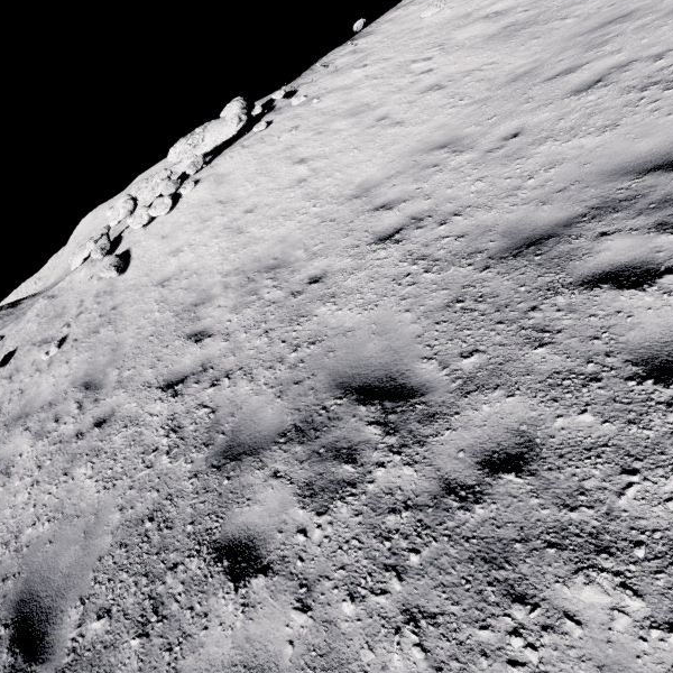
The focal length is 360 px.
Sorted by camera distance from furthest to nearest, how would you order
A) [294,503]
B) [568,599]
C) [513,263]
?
[513,263], [294,503], [568,599]

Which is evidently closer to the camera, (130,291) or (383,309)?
(383,309)

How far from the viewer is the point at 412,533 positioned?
254 centimetres

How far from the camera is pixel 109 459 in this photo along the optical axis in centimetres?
491

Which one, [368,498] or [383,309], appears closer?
[368,498]

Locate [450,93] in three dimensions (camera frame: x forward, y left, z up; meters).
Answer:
(8.62, -2.68, 5.73)

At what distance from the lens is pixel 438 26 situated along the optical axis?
38.3 feet

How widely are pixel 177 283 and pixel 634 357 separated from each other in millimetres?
8308

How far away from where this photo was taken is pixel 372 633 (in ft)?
7.26

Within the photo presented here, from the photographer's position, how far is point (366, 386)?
3.82m

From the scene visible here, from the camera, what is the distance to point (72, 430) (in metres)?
5.79

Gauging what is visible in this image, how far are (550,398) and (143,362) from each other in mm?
6303

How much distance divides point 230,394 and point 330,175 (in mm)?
6079

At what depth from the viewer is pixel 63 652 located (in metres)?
3.04

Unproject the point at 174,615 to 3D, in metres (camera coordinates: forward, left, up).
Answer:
(2.86, 1.32, -2.27)

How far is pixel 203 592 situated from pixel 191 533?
63 centimetres

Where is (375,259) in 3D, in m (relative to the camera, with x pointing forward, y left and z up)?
(5.57, -0.59, 1.18)

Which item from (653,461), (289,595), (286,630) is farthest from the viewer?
(289,595)

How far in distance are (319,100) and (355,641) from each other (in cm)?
1361

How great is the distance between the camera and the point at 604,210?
4014 mm

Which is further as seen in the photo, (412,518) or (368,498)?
(368,498)

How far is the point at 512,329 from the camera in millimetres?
3431

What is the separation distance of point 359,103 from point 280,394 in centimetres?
957
